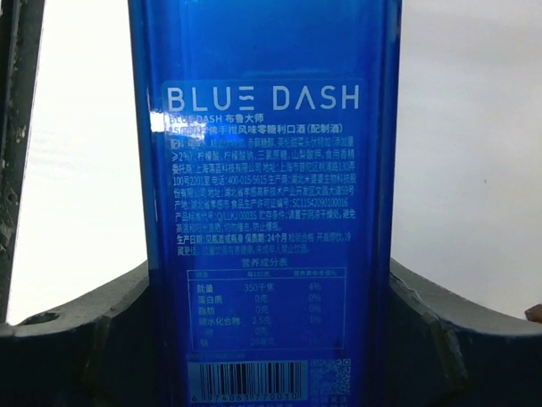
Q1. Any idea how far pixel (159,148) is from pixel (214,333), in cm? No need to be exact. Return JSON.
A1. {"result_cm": 5}

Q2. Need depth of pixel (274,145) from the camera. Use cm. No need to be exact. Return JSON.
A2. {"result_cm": 9}

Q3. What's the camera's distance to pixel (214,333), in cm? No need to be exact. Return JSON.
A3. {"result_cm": 9}

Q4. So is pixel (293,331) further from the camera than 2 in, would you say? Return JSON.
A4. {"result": true}

